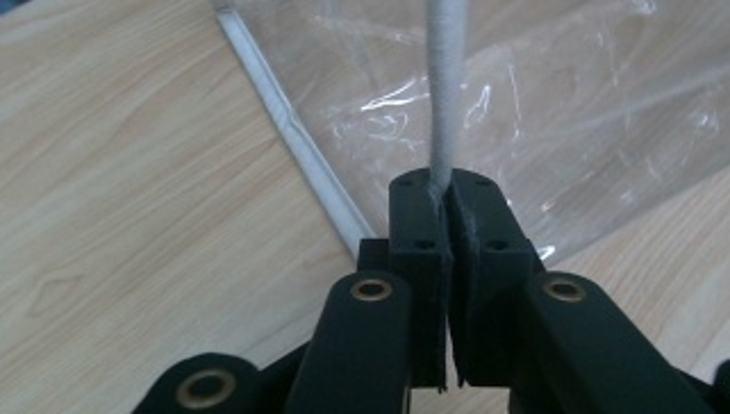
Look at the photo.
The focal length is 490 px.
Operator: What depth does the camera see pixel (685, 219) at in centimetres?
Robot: Roughly 16.8 cm
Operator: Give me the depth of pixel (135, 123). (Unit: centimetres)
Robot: Roughly 23.0 cm
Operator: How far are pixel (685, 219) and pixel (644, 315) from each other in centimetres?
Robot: Roughly 4.1 cm
